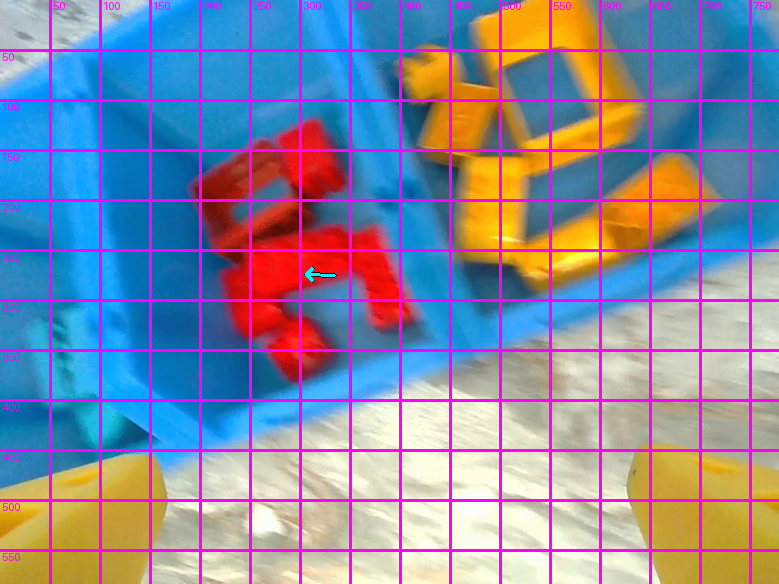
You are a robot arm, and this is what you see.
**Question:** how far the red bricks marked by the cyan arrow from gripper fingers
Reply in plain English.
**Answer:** 21.5 centimeters.

